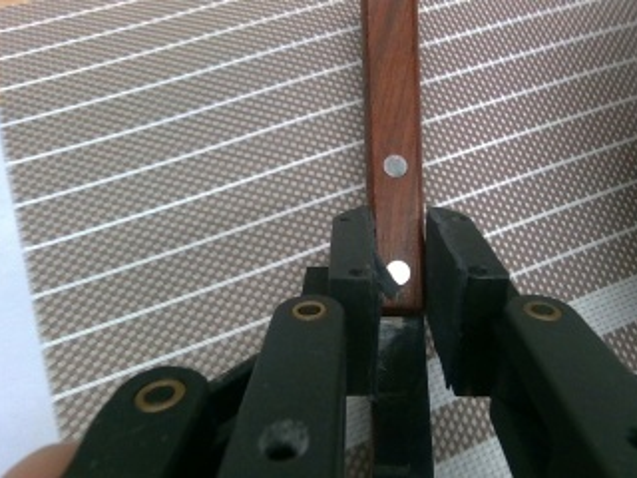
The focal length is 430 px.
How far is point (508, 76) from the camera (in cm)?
13.7
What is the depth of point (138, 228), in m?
0.116
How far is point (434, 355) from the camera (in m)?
0.096
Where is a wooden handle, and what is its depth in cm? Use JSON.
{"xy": [397, 194], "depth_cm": 10.1}
